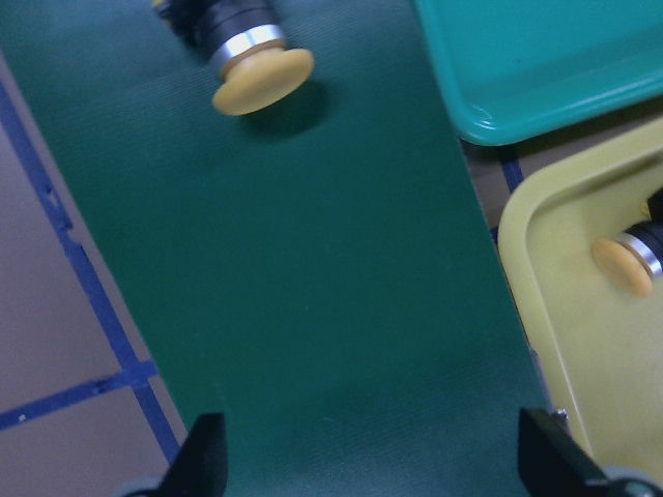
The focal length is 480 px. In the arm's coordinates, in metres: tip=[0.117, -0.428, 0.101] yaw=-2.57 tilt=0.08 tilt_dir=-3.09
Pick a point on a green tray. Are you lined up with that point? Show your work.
Green tray: pixel (525, 67)
Spot straight below the gripper: (356, 379)
Offset right in the picture ≈ 0.096 m
Offset up in the picture ≈ 0.138 m
Picture right, in the arm's axes = (cos(yaw), sin(yaw)) = (cos(-2.57), sin(-2.57)) = (-0.841, -0.541)
Picture up, in the arm's axes = (-sin(yaw), cos(yaw)) = (0.541, -0.841)
Move = offset right × picture right + offset up × picture up = 0.096 × (-0.841, -0.541) + 0.138 × (0.541, -0.841) = (-0.006, -0.168) m
Goal = tip + move = (0.117, -0.428) + (-0.006, -0.168) = (0.111, -0.596) m
Length of the move = √((-0.006)² + (-0.168)²) = 0.168 m
Lined up (within 0.02 m)? 0.168 ≥ 0.02, so no
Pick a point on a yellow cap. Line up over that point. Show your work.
Yellow cap: pixel (265, 77)
Spot straight below the gripper: (356, 379)
Offset right in the picture ≈ -0.031 m
Offset up in the picture ≈ 0.118 m
Picture right, in the arm's axes = (cos(yaw), sin(yaw)) = (cos(-2.57), sin(-2.57)) = (-0.841, -0.541)
Picture up, in the arm's axes = (-sin(yaw), cos(yaw)) = (0.541, -0.841)
Move = offset right × picture right + offset up × picture up = -0.031 × (-0.841, -0.541) + 0.118 × (0.541, -0.841) = (0.090, -0.082) m
Goal = tip + move = (0.117, -0.428) + (0.090, -0.082) = (0.207, -0.510) m
Length of the move = √(0.090² + (-0.082)²) = 0.122 m
Already lined up (within 0.02 m)? 0.122 ≥ 0.02, so no
